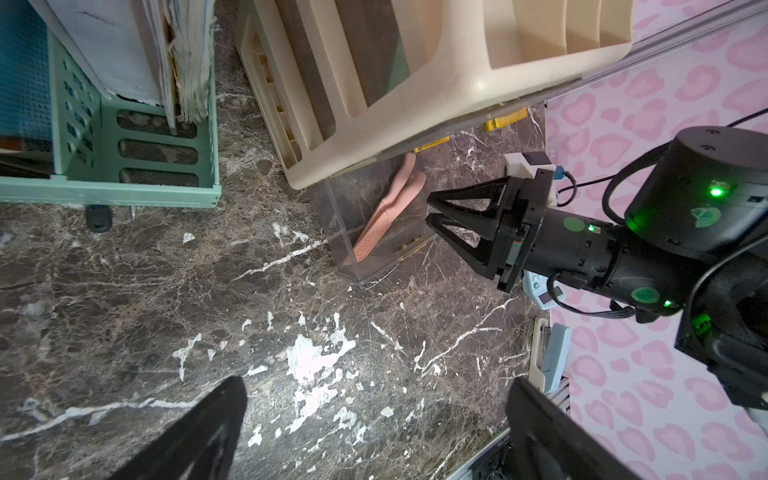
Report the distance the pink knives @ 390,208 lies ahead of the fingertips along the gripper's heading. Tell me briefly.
Approximately 0.287 meters.

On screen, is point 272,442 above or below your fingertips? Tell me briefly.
In the picture, point 272,442 is below the fingertips.

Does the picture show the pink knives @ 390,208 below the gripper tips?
No.

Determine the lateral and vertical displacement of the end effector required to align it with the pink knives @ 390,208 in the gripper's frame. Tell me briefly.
Shift 0.022 meters right and 0.044 meters down.

